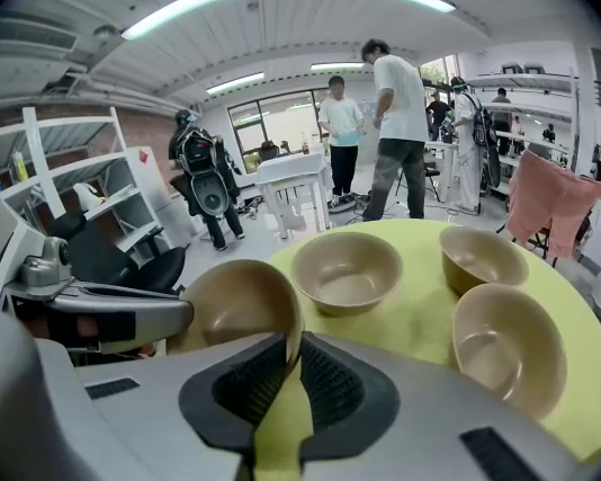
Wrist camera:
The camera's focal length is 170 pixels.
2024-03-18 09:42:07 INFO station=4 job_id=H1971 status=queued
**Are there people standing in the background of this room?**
Yes, several people are standing in the background.

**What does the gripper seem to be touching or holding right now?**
The rim of a bowl, apparently

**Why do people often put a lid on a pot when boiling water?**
A lid traps heat, so the water boils faster.

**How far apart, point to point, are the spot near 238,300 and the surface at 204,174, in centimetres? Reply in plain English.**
The spot near 238,300 and the surface at 204,174 sit about 182 cm from each other.

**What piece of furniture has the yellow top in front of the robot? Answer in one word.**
Table

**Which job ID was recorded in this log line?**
The job ID recorded is H1971.

